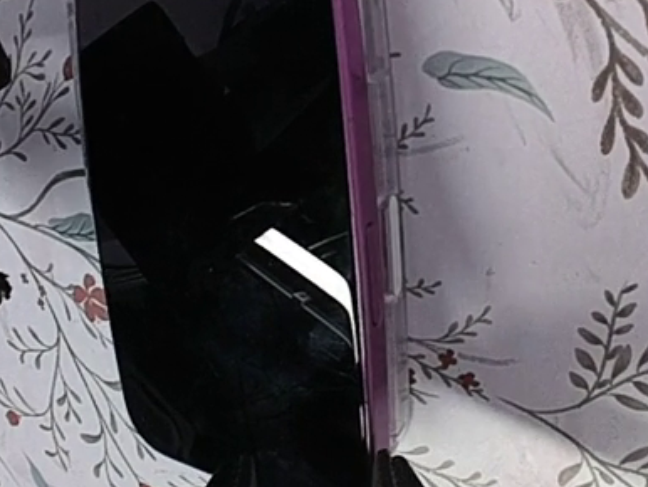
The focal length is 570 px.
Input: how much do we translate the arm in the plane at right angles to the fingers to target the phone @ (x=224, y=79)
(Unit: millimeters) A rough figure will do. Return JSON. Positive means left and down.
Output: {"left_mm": 16, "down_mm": -61}
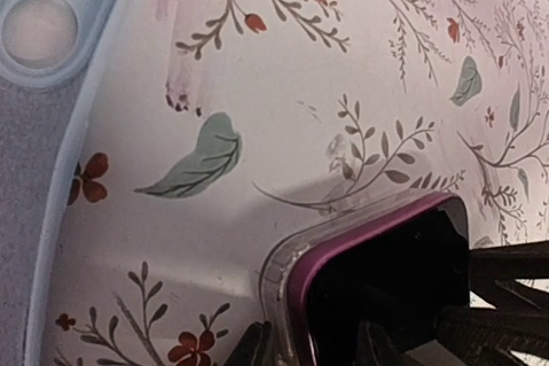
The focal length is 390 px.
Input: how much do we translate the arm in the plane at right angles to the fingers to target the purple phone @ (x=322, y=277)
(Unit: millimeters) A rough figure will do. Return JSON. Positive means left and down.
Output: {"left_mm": -2, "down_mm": -20}
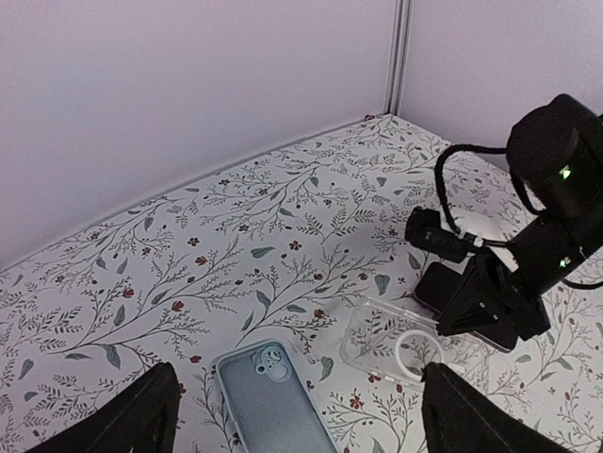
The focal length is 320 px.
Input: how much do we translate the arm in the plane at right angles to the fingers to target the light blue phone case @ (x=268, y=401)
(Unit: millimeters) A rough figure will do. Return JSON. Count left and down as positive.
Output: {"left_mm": 29, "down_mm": 179}
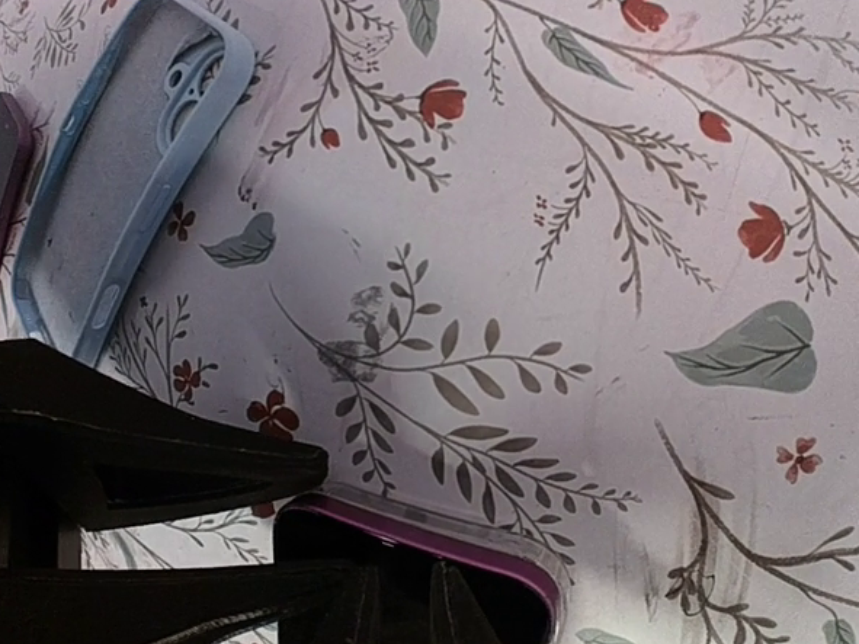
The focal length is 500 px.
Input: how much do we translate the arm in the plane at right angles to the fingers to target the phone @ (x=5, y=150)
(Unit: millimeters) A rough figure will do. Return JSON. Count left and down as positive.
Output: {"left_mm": 195, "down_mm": -93}
